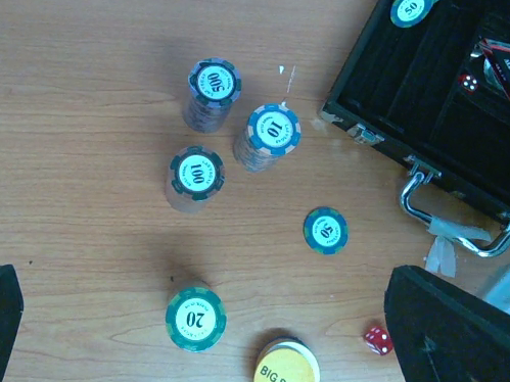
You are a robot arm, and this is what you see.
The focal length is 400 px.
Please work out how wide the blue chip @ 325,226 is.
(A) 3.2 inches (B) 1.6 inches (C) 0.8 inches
B
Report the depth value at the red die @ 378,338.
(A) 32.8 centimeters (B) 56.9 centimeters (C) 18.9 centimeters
A
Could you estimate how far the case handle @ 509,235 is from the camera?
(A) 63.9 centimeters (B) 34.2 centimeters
B
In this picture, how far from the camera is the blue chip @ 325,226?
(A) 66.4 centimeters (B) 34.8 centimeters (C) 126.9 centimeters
B
